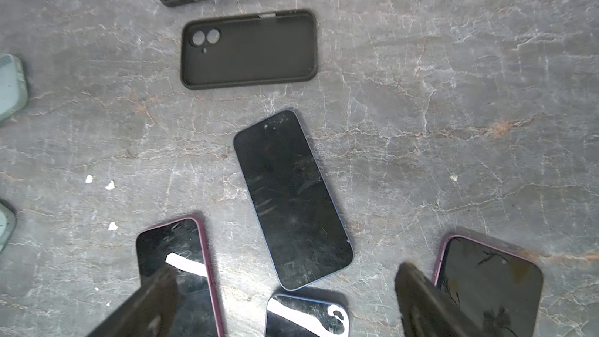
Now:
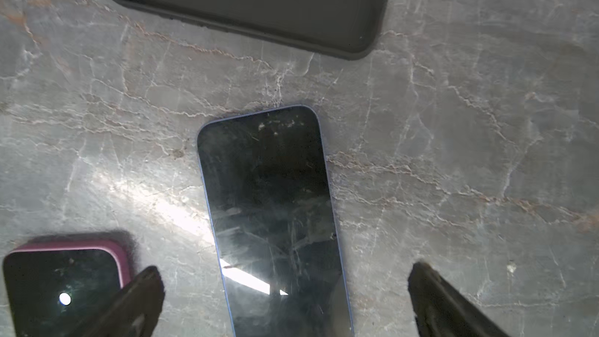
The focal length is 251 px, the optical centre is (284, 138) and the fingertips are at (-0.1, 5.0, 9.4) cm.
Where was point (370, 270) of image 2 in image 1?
[354, 202]
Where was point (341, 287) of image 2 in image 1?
[336, 216]
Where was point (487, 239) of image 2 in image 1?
[427, 161]
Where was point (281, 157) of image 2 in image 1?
[279, 140]
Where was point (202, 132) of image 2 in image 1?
[235, 138]
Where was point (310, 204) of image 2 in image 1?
[302, 163]
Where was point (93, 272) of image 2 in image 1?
[185, 235]
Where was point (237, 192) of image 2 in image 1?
[258, 166]
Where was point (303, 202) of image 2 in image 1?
[297, 163]
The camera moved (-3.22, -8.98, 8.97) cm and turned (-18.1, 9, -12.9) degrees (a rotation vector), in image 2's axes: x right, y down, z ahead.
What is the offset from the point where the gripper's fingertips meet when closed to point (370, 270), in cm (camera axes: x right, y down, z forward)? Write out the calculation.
Same point in image 1: (354, 202)
Lens distortion: small
Corrected for the turn = (354, 202) rotated by (18.1, -9, 12.9) degrees = (305, 130)
Parallax in y = 130 − 270 = -140 px
Pixels from centre = 130 − 138 = -8 px
Depth = (focal length × move down − pixels from centre × move ahead) ÷ parallax = (251 × (-8.98) − (-8) × 8.97) ÷ (-140) = (-2253.98 − (-71.76)) ÷ (-140) = -2182.22 ÷ (-140) = 15.6 cm
Right of the camera ≈ 5.3 cm
Down from the camera ≈ 7.7 cm
Offset = (right, down, depth) − fingertips = (5.3, 7.7, 15.6) − (-0.1, 5.0, 9.4) = (5.4, 2.7, 6.2) cm
Would the fingertips close on that exact spot? no
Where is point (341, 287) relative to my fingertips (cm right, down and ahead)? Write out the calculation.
Same point in image 1: (336, 216)
Lens distortion: small
Corrected for the turn = (336, 216) rotated by (18.1, -9, 12.9) degrees = (286, 139)
Parallax in y = 139 − 287 = -148 px
Pixels from centre = 139 − 138 = 1 px
Depth = (focal length × move down − pixels from centre × move ahead) ÷ parallax = (251 × (-8.98) − 1 × 8.97) ÷ (-148) = (-2253.98 − 8.97) ÷ (-148) = -2262.95 ÷ (-148) = 15.3 cm
Right of the camera ≈ 3.4 cm
Down from the camera ≈ 8.5 cm
Offset = (right, down, depth) − fingertips = (3.4, 8.5, 15.3) − (-0.1, 5.0, 9.4) = (3.5, 3.5, 5.9) cm
Would the fingertips close on that exact spot? no
